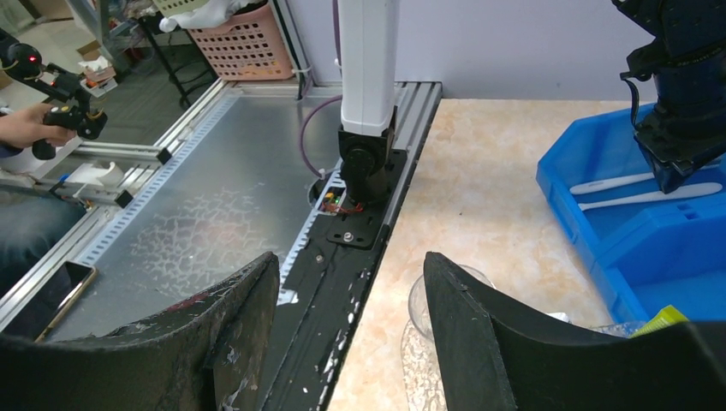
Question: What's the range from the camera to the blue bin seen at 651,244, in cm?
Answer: approximately 34.0 cm

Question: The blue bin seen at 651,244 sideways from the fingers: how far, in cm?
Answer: right: 27.2 cm

